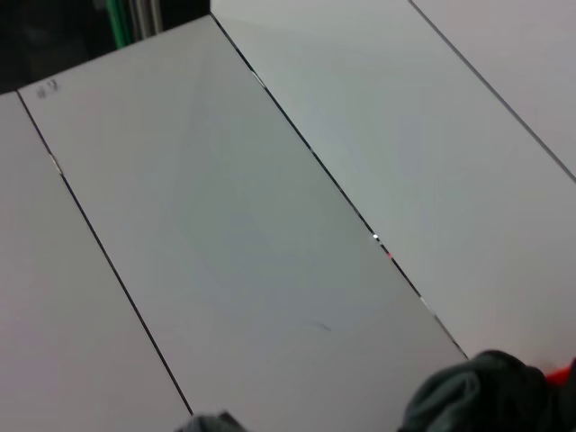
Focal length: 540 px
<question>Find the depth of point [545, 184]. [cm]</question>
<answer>It's 56.0 cm away.</answer>
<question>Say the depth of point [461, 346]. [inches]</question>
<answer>Somewhere near 32.8 in.</answer>
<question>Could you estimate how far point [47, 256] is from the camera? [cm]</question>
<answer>The camera is 82.0 cm from point [47, 256].</answer>
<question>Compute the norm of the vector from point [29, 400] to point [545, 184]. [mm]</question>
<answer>About 699 mm apart.</answer>
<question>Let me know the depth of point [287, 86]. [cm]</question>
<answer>It's 93.1 cm away.</answer>
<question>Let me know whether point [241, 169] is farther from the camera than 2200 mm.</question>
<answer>no</answer>
